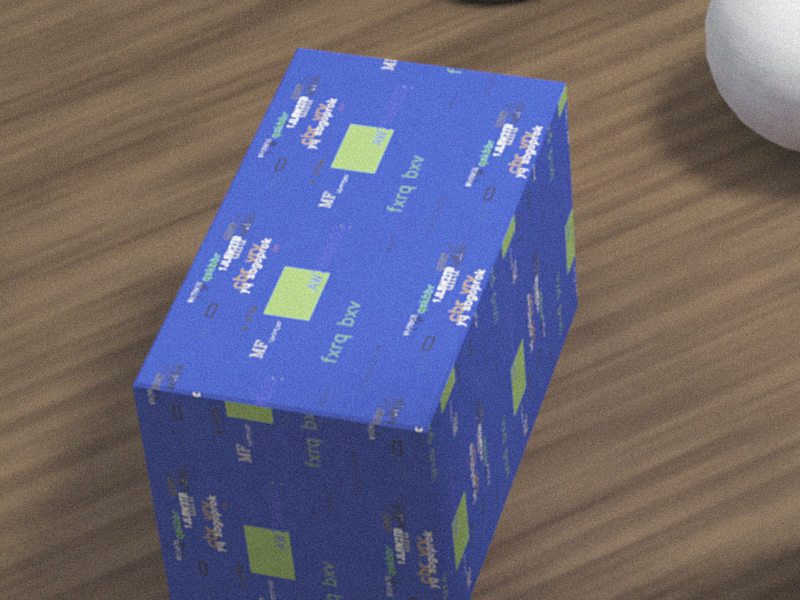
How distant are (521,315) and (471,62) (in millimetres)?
159

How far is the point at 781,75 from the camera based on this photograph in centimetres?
91.2

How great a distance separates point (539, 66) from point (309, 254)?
0.187m

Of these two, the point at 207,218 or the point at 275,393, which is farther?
the point at 207,218

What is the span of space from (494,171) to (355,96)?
0.046 metres

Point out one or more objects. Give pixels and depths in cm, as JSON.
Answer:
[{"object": "box", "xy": [363, 336], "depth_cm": 79.8}]

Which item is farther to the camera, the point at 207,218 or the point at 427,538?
the point at 207,218

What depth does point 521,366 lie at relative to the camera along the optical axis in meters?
0.858

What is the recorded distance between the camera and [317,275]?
0.815m

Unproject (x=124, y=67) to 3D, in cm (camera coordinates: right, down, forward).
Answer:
(-8.0, -6.7, 100.2)

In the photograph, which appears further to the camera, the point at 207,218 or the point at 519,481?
the point at 207,218

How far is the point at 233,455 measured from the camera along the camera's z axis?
2.623ft

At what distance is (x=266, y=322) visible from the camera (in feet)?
2.639

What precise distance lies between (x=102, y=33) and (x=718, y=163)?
19.0 centimetres

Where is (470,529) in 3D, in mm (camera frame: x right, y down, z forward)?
(17, 55, 830)

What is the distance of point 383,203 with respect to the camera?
2.729 ft

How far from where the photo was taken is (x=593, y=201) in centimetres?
94.4

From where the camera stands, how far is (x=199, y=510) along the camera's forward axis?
32.16 inches
